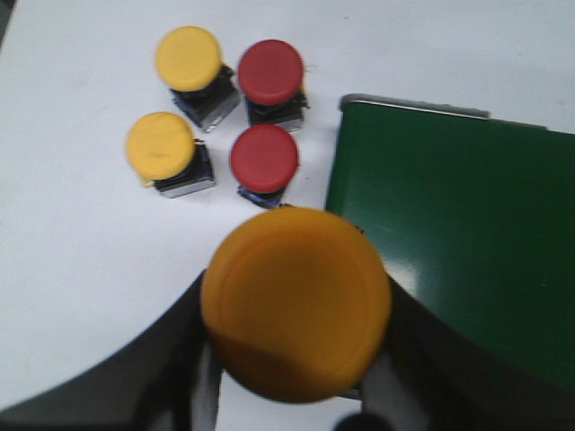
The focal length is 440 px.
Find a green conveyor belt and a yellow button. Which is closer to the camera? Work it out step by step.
Green conveyor belt: at (458, 233), depth ≈ 23.3 cm
Yellow button: at (296, 303), depth ≈ 9.0 cm
Compare the depths: 9.0 < 23.3
Answer: yellow button
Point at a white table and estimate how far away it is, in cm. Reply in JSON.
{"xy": [82, 250], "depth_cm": 30.6}
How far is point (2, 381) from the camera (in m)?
0.292
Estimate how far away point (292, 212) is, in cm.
9.6
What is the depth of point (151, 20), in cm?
33.7
